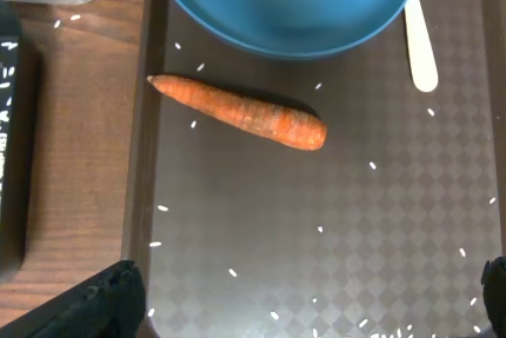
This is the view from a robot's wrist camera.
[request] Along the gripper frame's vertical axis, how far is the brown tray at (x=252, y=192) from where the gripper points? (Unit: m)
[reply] Down by 0.083 m
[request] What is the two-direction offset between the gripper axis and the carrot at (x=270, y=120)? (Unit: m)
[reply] Left by 0.028 m / down by 0.031 m
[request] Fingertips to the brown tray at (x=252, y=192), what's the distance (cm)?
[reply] 19.0 cm
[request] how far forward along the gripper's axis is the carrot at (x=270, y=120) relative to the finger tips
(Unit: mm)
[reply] 176 mm
